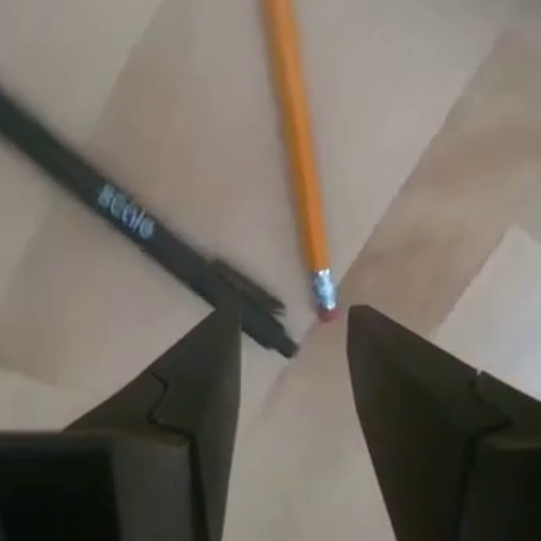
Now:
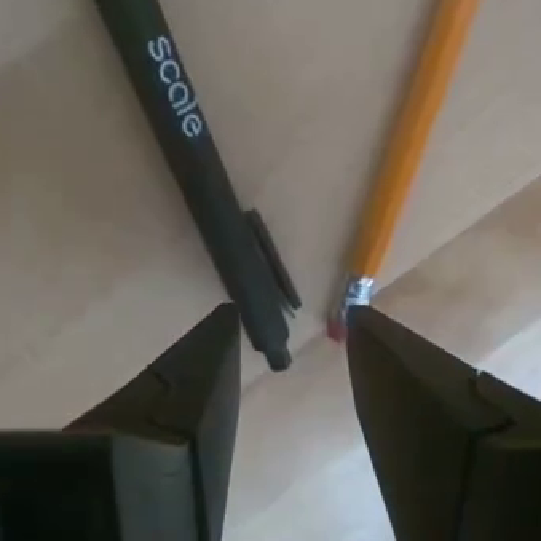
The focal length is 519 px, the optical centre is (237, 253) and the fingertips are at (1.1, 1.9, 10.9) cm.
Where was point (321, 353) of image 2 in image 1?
[322, 332]
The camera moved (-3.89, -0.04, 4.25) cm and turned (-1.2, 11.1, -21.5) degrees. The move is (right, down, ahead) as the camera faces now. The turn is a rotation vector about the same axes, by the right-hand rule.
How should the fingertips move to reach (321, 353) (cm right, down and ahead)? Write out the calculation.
Same point in image 1: (322, 332)
Lens distortion: small
With the camera's turn undone = (322, 332) rotated by (1.2, -11.1, 21.5) degrees = (191, 327)
Parallax in x = 191 - 321 = -130 px
Pixels from centre = 191 - 237 = -46 px
Depth = (focal length × move right - pixels from centre × move ahead) / parallax = (519 × (-3.89) - (-46) × 4.25) / (-130) = (-2018.91 - (-195.5)) / (-130) = -1823.41 / (-130) = 14.0 cm
Right of the camera = (x - centre x) × depth / focal length = (321 - 237) × 14.0 / 519 = 2.3 cm
Down from the camera = (y - centre y) × depth / focal length = (353 - 253) × 14.0 / 519 = 2.7 cm
From the fingertips = (right, down, depth) - fingertips = (2.3, 2.7, 14.0) - (1.1, 1.9, 10.9) = (1.2, 0.8, 3.1) cm
Is that point where the fingertips would close? no
